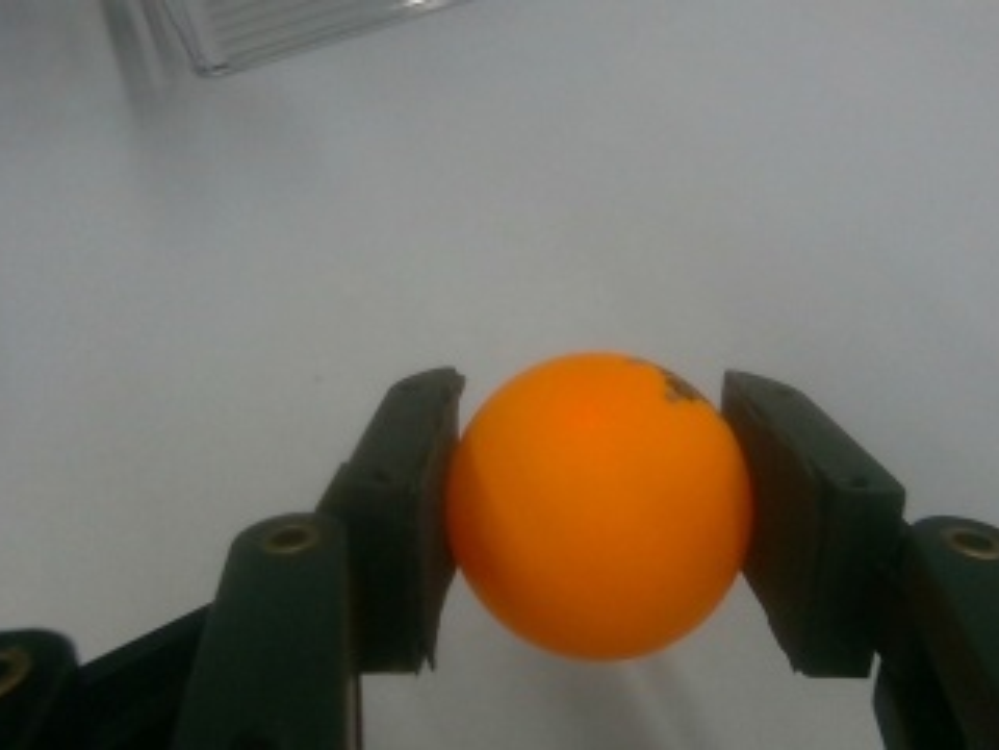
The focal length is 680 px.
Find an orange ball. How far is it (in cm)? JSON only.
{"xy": [597, 495], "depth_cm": 7.4}
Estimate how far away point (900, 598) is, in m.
0.067
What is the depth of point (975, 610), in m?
0.056
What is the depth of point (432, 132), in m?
0.229
